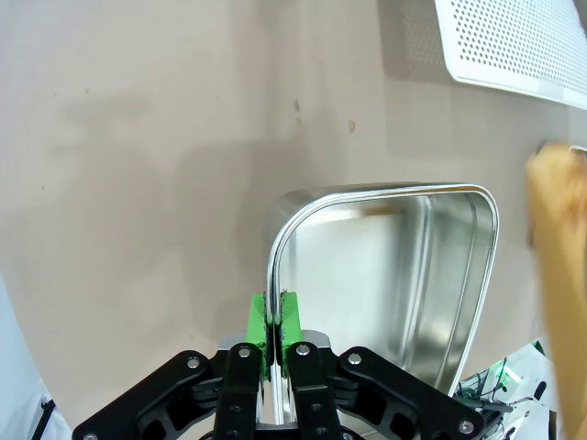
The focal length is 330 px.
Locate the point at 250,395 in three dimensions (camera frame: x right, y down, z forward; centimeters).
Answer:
(-1.2, 4.8, 8.4)

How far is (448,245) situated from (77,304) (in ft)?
1.073

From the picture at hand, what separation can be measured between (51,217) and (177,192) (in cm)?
12.5

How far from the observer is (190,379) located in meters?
0.094

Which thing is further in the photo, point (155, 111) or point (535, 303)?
point (535, 303)

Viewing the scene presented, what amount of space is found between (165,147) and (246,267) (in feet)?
0.438

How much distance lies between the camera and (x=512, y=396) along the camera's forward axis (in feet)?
2.240

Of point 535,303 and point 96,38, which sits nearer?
point 96,38

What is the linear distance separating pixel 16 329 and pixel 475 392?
58.46 inches

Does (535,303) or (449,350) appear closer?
(449,350)

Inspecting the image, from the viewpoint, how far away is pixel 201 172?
280 mm

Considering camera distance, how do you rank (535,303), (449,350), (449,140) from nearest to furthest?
(449,350)
(449,140)
(535,303)

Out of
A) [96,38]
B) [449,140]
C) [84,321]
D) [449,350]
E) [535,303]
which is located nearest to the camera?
[449,350]

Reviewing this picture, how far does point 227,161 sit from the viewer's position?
283 millimetres

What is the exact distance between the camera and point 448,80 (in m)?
0.325

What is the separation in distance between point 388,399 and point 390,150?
27.9 centimetres

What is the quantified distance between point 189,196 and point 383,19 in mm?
262

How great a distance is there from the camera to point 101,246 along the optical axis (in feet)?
0.880

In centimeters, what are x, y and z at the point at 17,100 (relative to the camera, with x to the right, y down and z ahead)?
(-25.0, -11.3, 21.1)

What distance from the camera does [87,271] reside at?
269 mm

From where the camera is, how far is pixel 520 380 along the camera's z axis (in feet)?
2.127

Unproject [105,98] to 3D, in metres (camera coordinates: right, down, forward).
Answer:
(-0.160, -0.108, 0.239)

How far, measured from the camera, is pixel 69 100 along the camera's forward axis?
0.229 metres
